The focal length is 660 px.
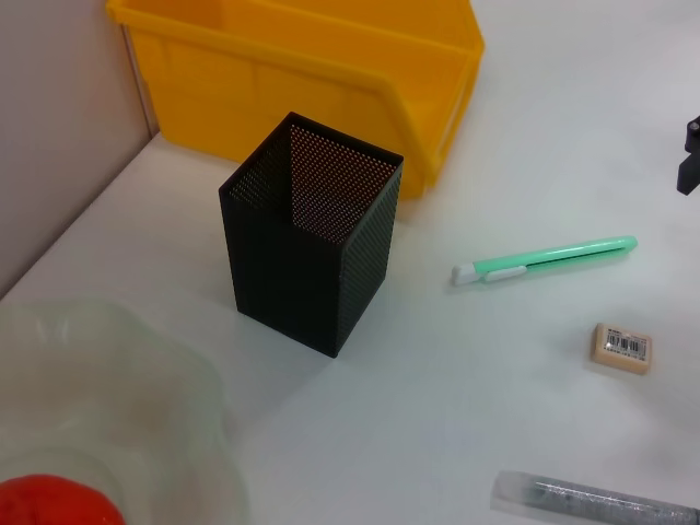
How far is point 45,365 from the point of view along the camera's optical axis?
0.362 m

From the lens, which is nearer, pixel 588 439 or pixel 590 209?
pixel 588 439

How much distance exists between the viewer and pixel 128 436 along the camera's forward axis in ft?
1.199

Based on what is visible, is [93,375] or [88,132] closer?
[93,375]

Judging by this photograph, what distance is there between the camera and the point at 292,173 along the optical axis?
405mm

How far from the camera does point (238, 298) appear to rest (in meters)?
0.405

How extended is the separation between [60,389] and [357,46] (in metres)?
0.327

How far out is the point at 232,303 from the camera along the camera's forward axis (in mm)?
424

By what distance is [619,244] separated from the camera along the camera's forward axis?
44.9 cm

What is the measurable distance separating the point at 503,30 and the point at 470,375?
364mm

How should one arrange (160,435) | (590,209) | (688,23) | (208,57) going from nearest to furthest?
(160,435) < (208,57) < (590,209) < (688,23)

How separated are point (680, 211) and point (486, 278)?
0.165 metres

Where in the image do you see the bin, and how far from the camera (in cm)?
(307, 65), 38.9 cm

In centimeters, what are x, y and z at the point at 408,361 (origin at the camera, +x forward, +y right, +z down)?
(40.3, 4.0, 5.8)

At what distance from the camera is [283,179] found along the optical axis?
1.305 ft

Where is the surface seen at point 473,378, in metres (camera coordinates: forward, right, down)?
(0.397, 0.078, 0.068)

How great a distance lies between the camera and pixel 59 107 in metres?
0.418

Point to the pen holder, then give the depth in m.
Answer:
(312, 246), 0.325 m

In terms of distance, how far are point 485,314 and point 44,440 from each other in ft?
0.878
